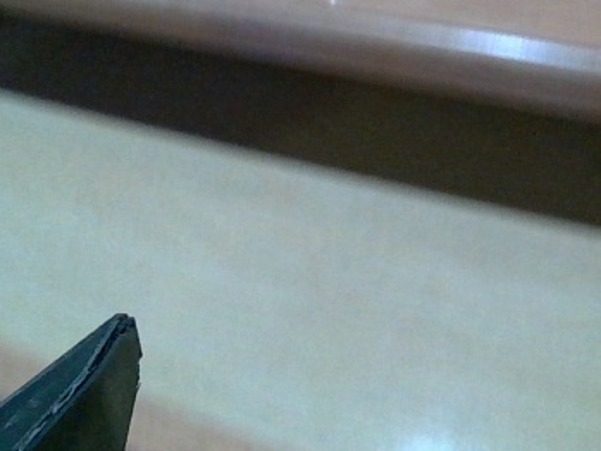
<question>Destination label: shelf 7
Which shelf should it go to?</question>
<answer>Shelf 7</answer>
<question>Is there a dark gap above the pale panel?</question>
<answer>Yes, a dark gap runs above the pale panel.</answer>
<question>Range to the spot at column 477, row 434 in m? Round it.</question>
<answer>about 0.22 m</answer>
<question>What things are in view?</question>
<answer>A pale panel, a dark gap, a shiny brown edge above it, and a dark gripper finger are in view.</answer>
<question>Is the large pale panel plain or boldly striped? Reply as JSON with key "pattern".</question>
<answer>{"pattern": "plain"}</answer>
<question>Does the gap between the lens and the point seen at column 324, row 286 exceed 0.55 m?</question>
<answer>no</answer>
